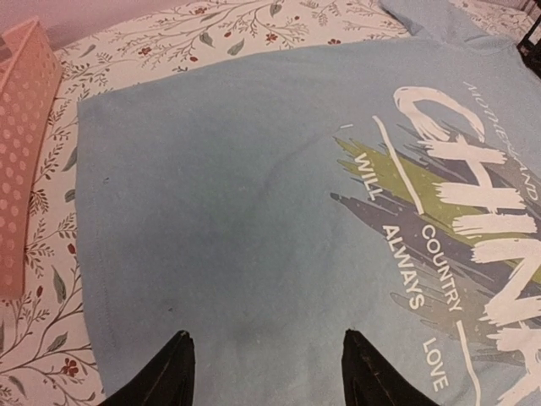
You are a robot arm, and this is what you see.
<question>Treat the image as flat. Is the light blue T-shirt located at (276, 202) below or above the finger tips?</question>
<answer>Above</answer>
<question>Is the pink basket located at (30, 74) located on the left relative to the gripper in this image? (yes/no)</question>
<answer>Yes</answer>
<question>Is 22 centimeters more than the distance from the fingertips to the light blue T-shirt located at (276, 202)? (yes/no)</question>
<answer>Yes</answer>
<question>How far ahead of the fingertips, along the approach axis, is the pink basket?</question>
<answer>17.3 centimeters</answer>
